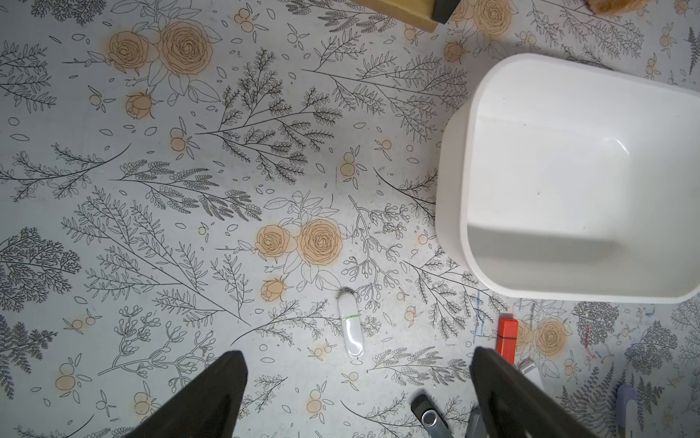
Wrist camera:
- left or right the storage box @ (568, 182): right
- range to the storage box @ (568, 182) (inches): 9.9
